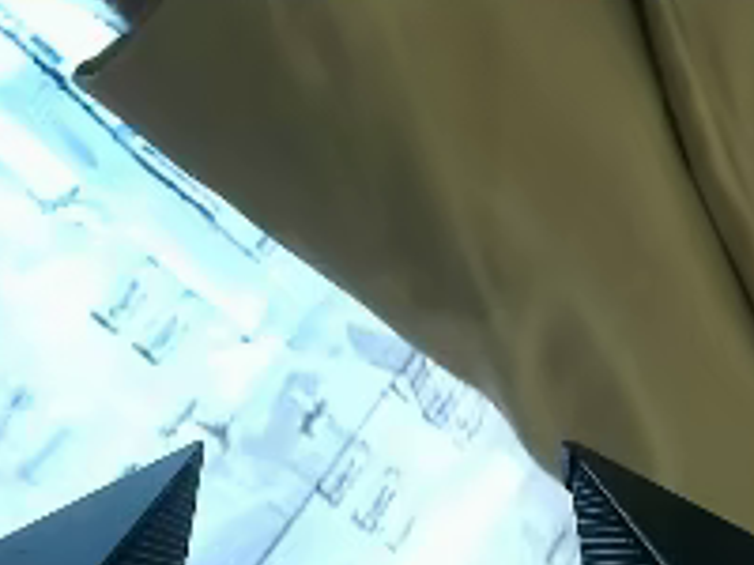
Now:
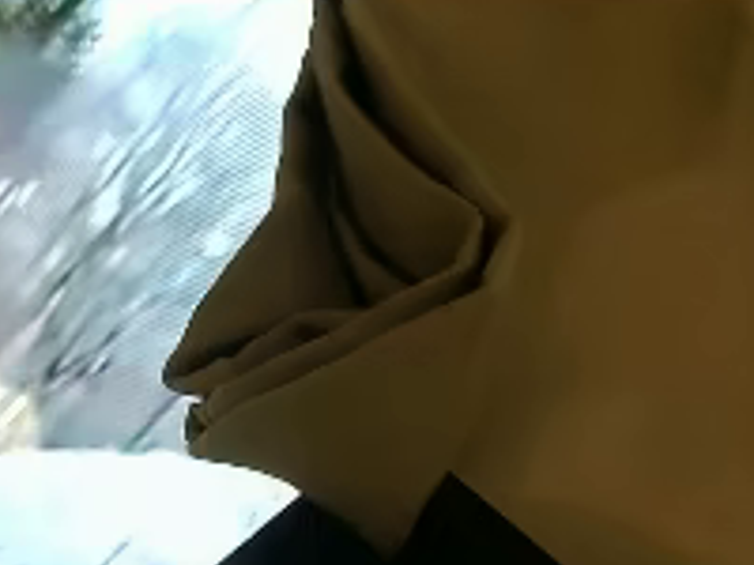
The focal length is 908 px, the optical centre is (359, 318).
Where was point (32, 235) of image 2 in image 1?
out of view
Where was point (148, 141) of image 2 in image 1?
out of view
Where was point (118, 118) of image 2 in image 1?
out of view
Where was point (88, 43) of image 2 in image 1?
out of view
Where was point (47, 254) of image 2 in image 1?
out of view
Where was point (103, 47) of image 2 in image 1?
out of view
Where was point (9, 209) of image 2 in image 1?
out of view
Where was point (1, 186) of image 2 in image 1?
out of view
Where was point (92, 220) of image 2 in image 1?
out of view
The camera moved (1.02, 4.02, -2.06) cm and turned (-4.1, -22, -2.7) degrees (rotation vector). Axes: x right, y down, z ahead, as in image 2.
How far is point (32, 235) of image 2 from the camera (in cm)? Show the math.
In image 1: out of view, so can't triangulate
Depth by eye ≈ 24.0 cm
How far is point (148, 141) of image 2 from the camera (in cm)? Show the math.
In image 1: out of view, so can't triangulate
Depth by eye ≈ 23.6 cm
